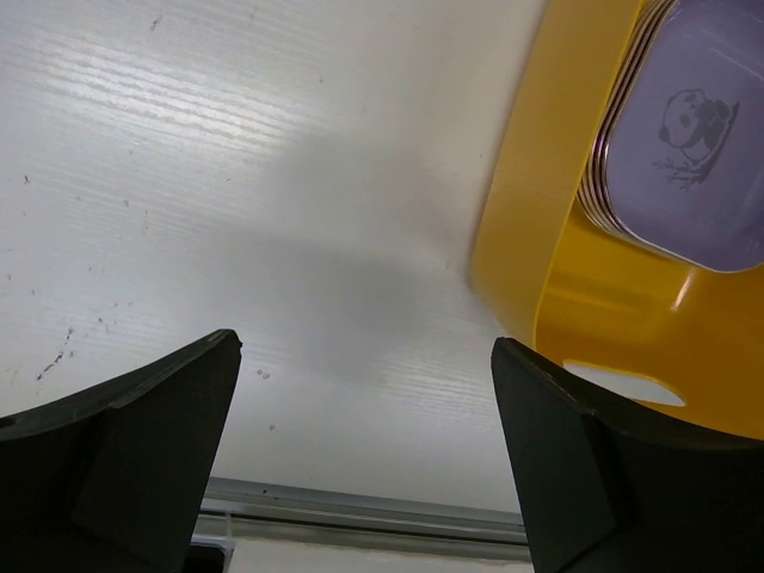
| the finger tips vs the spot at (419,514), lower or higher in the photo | higher |
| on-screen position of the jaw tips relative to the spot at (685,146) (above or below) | below |
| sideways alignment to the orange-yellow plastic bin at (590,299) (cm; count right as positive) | 16 |
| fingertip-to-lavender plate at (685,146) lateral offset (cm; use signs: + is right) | 19 |
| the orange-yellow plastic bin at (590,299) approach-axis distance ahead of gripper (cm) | 13 |
